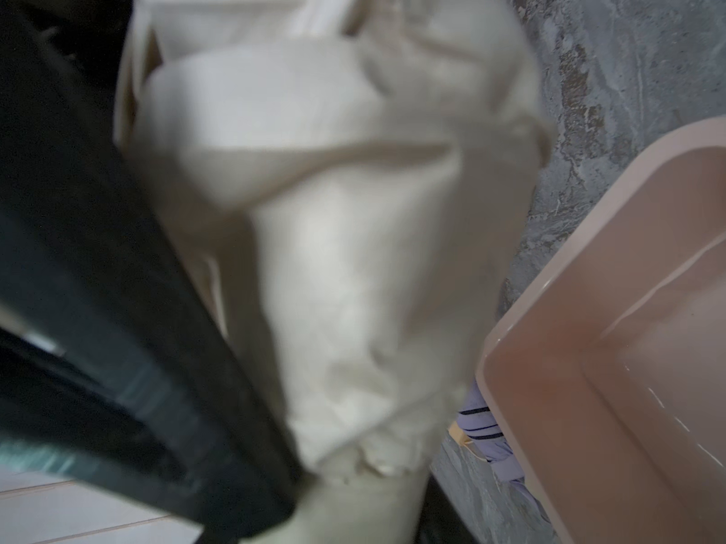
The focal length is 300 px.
The spot at pixel (520, 469) or the spot at pixel (299, 521): which one is nearer the camera?
A: the spot at pixel (299, 521)
B: the spot at pixel (520, 469)
A
Checking: how far is the spot at pixel (44, 507) from my camera right now?
A: 31.6 cm
B: 45.0 cm
B
So how far is the spot at pixel (659, 223) from the spot at pixel (299, 521)?
A: 24.2 cm
B: 15.6 cm
C: 10.1 cm
D: 6.5 cm
A
